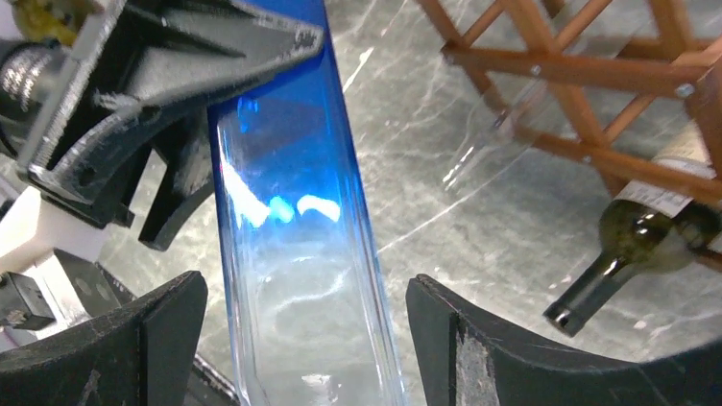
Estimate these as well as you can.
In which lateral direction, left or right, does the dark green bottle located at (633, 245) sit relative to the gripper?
right
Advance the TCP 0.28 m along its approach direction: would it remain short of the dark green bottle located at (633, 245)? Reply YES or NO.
NO
